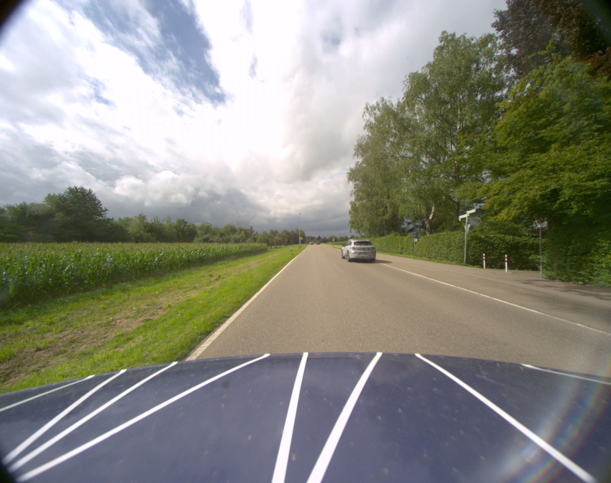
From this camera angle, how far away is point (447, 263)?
16185 mm

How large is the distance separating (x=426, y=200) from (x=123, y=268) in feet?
71.1

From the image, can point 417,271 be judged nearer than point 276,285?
No

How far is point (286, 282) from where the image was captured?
9.21 m

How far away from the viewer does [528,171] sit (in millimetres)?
10006

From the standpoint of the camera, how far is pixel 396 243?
88.6ft

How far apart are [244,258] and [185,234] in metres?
58.5

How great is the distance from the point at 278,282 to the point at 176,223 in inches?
2955

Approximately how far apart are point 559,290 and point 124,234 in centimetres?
6803

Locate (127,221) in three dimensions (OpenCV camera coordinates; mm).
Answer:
(-54531, -6259, 67341)

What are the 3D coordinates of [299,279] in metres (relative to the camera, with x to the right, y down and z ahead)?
(-0.26, 1.69, 9.65)

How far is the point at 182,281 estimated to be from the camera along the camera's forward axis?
11061 mm

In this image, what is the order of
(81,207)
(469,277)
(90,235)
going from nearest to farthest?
(469,277)
(81,207)
(90,235)

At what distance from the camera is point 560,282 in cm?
871

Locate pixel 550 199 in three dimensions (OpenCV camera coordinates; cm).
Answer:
(895, -152, 792)

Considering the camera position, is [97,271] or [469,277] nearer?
[97,271]

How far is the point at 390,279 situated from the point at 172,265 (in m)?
12.7

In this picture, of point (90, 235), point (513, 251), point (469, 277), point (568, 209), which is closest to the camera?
point (568, 209)

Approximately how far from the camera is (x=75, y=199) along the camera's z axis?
44.5 m

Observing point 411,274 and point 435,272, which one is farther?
point 435,272

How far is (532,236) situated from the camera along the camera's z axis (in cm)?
1535

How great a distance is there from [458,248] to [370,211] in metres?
23.8

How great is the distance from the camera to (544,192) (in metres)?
7.90
